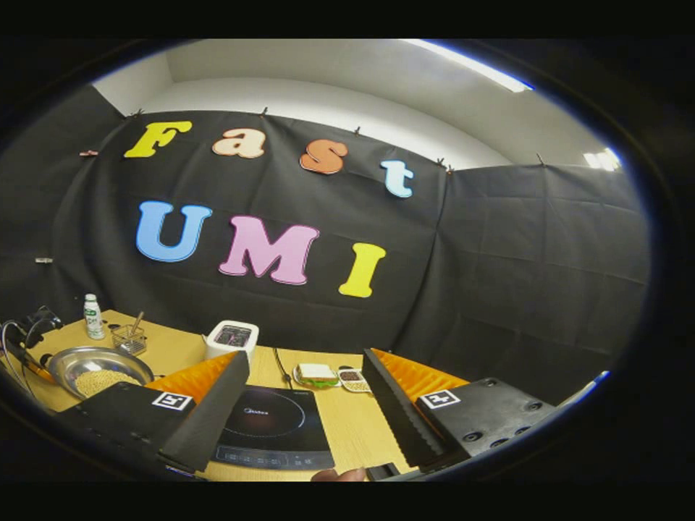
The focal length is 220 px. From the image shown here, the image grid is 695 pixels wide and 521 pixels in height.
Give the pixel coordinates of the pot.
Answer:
(98, 366)

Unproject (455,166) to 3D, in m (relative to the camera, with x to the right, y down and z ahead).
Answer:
(0.721, -0.674, 1.097)

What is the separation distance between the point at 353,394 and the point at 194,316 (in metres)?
0.698

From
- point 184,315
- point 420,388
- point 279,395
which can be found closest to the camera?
point 420,388

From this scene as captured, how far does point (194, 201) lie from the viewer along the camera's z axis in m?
0.678

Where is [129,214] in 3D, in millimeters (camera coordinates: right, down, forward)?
(-910, -270, 547)

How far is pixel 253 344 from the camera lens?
19.69 inches

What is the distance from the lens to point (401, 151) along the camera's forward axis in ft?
3.199

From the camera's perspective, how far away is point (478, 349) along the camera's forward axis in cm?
70.5

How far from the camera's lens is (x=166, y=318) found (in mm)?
653

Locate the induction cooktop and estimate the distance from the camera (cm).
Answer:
(268, 426), 28.3 cm

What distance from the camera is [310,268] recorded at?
0.845 meters

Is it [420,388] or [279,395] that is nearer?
[420,388]

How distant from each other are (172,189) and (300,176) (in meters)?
0.550

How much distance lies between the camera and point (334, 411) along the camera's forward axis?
1.418 feet

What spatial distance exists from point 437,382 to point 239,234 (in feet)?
2.678

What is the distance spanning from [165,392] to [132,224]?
101.5 cm

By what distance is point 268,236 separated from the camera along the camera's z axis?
2.573 ft

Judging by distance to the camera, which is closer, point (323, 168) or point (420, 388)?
point (420, 388)
